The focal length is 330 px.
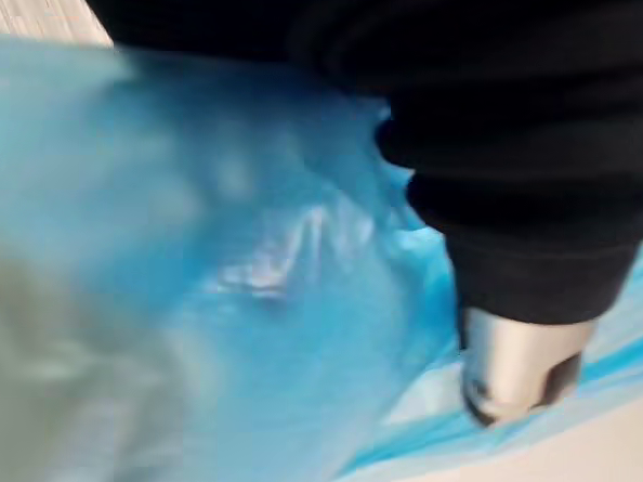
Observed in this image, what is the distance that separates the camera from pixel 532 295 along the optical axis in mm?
119

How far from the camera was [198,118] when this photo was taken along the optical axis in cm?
16.0

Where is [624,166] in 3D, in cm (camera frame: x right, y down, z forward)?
(8.2, -2.0, 8.7)

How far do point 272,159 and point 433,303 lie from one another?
0.330 ft

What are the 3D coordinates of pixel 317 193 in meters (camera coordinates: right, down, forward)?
(-0.002, -0.020, 0.140)

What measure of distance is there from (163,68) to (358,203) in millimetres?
85

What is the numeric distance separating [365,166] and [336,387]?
0.429 ft

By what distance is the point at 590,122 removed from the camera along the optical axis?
0.264 feet

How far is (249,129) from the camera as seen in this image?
0.124 metres

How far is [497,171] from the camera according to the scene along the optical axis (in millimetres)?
60

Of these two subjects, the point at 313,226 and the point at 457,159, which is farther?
the point at 313,226

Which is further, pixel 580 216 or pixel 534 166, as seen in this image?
pixel 580 216

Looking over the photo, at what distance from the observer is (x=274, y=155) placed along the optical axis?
0.434ft

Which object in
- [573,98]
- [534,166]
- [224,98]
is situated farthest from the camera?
[224,98]

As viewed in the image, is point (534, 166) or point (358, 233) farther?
point (358, 233)

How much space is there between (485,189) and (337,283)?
9.7cm

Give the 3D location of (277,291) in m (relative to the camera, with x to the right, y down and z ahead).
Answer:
(-0.024, 0.028, 0.177)

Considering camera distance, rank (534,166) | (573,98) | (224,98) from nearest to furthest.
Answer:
1. (534,166)
2. (573,98)
3. (224,98)

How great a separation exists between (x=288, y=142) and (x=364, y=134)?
0.097 ft

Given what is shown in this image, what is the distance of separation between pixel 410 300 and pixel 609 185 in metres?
0.087

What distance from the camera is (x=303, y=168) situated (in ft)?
0.446

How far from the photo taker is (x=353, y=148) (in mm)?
128

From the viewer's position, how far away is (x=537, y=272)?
0.118 meters
